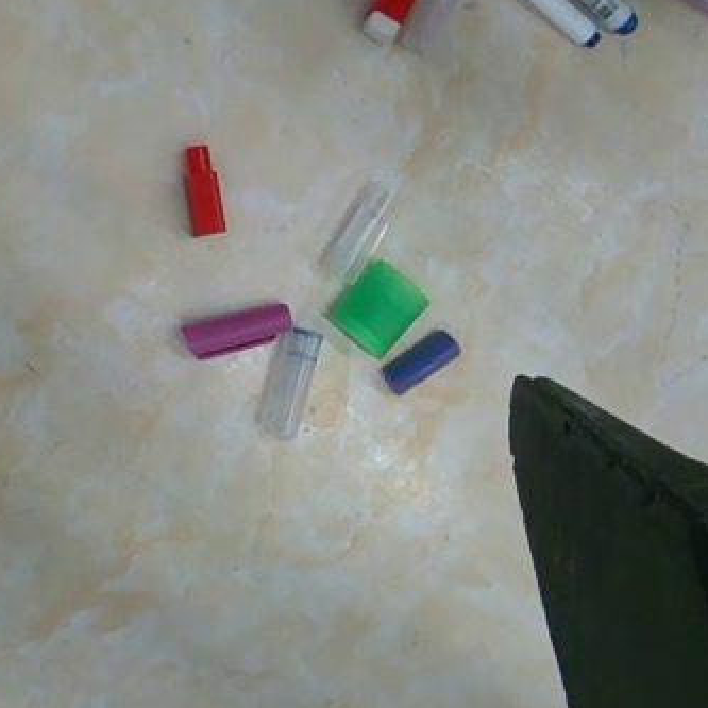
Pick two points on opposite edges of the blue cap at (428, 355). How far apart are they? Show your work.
True size ≈ 3.1 cm
Endpoints: (389, 384), (453, 338)
Apparent size = √((453 - 389)² + (384 - 338)²) = 79 px
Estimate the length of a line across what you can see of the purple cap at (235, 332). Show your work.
True size ≈ 4.1 cm
Endpoints: (186, 344), (292, 320)
Apparent size = √((292 - 186)² + (344 - 320)²) = 109 px
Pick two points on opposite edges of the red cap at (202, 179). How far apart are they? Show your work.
True size ≈ 3.3 cm
Endpoints: (198, 148), (210, 235)
Apparent size = √((210 - 198)² + (235 - 148)²) = 88 px
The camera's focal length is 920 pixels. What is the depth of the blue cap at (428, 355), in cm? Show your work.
Depth = focal length × true size / apparent size = 920 × 3.1 / 79 = 36.1 cm
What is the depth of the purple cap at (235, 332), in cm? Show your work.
Depth = focal length × true size / apparent size = 920 × 4.1 / 109 = 34.6 cm
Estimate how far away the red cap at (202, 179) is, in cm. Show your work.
Depth = focal length × true size / apparent size = 920 × 3.3 / 88 = 34.5 cm
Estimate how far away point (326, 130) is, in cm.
36.1
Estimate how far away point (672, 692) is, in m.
0.093
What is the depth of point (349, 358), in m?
0.365
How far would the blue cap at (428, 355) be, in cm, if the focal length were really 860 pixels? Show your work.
Depth = focal length × true size / apparent size = 860 × 3.1 / 79 = 33.7 cm
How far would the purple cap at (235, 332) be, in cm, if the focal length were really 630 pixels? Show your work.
Depth = focal length × true size / apparent size = 630 × 4.1 / 109 = 23.7 cm
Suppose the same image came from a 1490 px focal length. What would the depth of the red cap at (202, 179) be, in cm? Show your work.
Depth = focal length × true size / apparent size = 1490 × 3.3 / 88 = 55.9 cm
